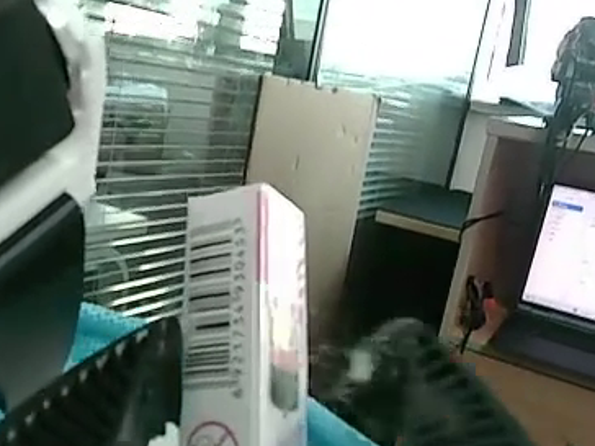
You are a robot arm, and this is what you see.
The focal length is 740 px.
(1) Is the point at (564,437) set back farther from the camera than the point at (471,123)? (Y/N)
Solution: N.
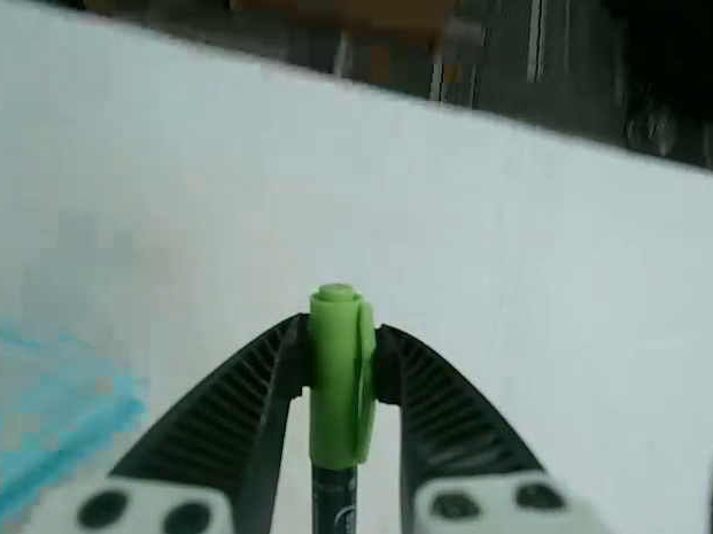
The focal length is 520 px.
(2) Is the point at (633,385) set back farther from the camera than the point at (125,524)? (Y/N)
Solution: Y.
